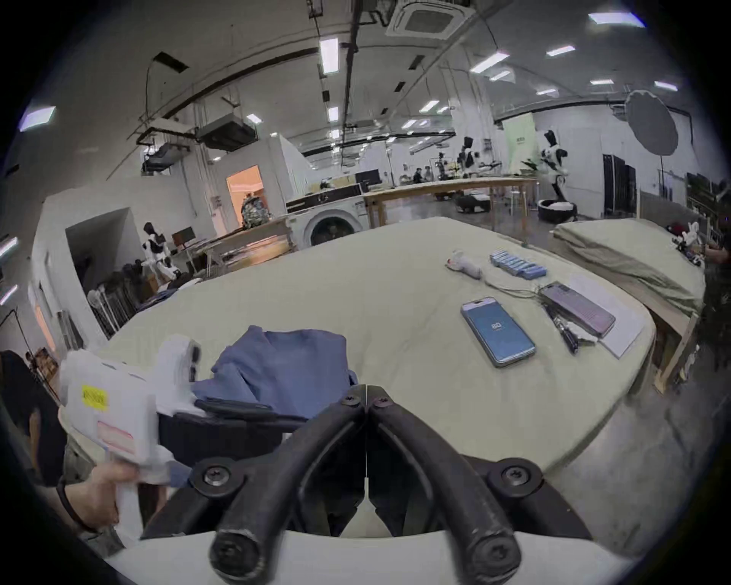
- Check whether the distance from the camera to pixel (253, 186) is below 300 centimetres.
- No.
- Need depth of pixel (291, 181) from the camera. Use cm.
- Pixel (291, 181) sits about 571.9 centimetres away.
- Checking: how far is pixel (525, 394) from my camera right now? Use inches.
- That's 8.0 inches.
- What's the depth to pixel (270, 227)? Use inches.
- 64.0 inches from the camera.
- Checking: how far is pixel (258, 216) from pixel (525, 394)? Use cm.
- Around 200.3 centimetres.
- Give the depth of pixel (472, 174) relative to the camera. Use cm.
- Estimated at 351.9 centimetres.
